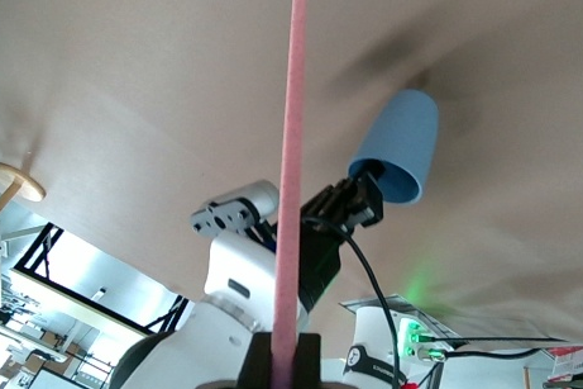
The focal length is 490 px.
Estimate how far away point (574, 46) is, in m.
0.44
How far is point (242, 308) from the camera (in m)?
0.43
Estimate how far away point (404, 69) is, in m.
0.52
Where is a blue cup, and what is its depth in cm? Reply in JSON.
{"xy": [400, 141], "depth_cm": 44.9}
